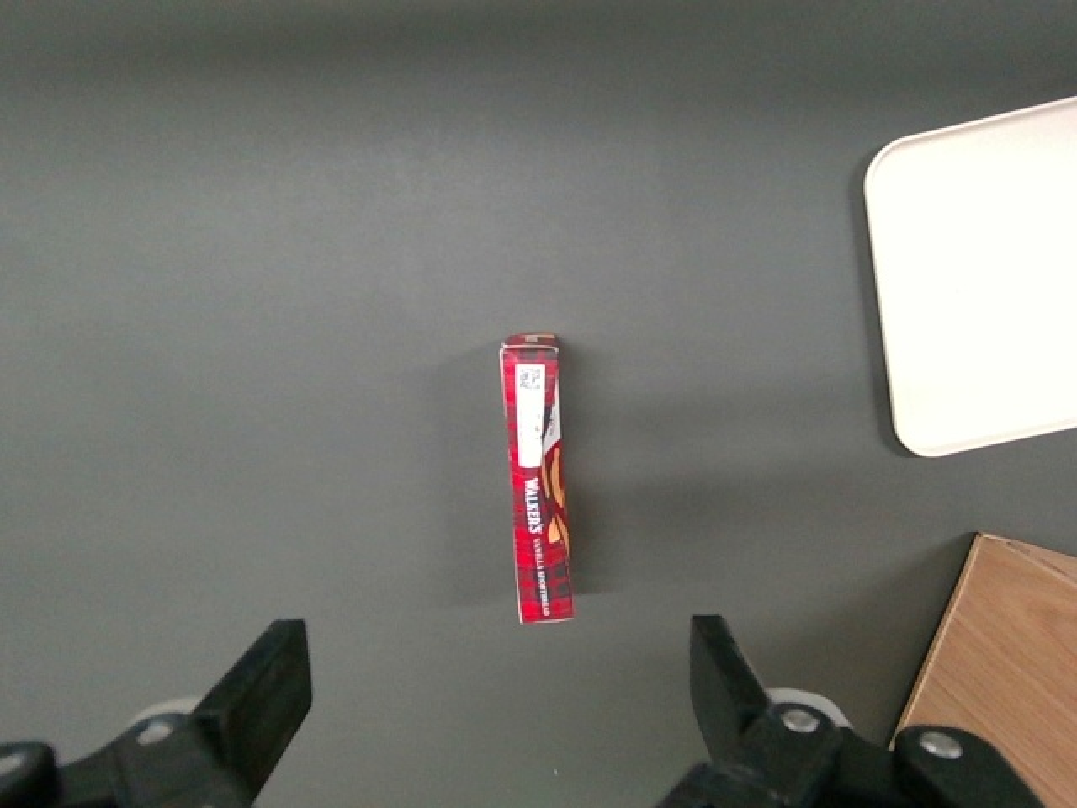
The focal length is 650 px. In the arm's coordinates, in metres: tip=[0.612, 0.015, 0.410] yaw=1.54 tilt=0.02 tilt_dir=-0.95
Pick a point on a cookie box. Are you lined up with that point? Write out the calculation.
Cookie box: at (539, 489)
Where the gripper would land: (531, 412)
Offset right in the picture ≈ 0.005 m
Offset up in the picture ≈ -0.057 m
Picture right, in the arm's axes = (cos(yaw), sin(yaw)) = (cos(1.54), sin(1.54)) = (0.031, 1.000)
Picture up, in the arm's axes = (-sin(yaw), cos(yaw)) = (-1.000, 0.031)
Move = offset right × picture right + offset up × picture up = 0.005 × (0.031, 1.000) + (-0.057) × (-1.000, 0.031) = (0.057, 0.003) m
Target = tip + move = (0.612, 0.015) + (0.057, 0.003) = (0.669, 0.018) m
Length of the move = √(0.057² + 0.003²) = 0.057 m
Lined up (within 0.02 m)? 0.057 ≥ 0.02, so no
